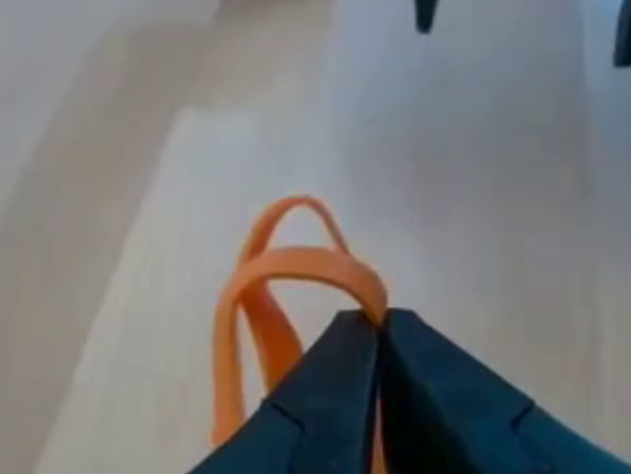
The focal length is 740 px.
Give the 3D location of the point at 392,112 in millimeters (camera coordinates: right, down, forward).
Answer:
(26, -42, 247)

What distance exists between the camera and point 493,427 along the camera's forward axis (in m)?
0.070

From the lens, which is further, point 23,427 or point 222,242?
point 222,242

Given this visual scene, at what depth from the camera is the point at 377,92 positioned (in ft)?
0.832

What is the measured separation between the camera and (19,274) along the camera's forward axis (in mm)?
227

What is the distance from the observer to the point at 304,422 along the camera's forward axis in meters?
0.070

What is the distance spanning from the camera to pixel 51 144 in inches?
10.21

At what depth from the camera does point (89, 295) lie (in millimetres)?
219

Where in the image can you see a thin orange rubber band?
[269,311]

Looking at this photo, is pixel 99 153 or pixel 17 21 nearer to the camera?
pixel 99 153

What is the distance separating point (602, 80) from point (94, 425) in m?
0.189

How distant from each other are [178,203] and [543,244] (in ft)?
0.367

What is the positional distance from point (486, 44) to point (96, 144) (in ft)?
0.465

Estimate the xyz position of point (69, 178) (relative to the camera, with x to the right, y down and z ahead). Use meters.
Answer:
(-0.083, -0.020, 0.248)

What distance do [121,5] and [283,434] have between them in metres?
0.273

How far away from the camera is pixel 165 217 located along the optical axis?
0.232m

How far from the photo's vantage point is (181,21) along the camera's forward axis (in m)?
0.291
